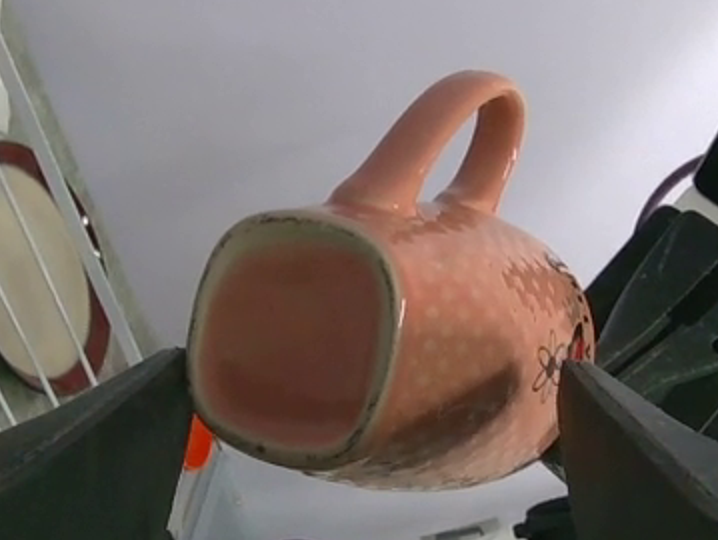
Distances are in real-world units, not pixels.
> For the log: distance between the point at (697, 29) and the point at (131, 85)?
Around 54.4 cm, point to point.
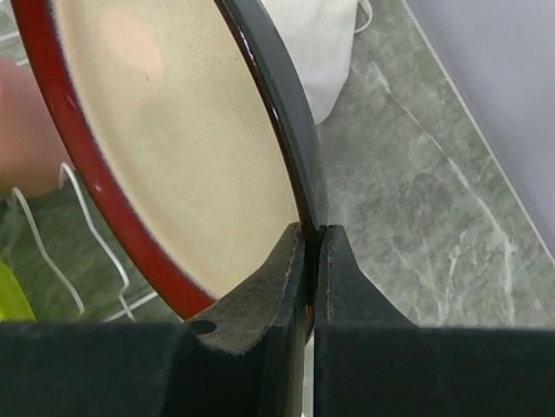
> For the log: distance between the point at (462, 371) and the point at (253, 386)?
Around 2.5 cm, point to point.
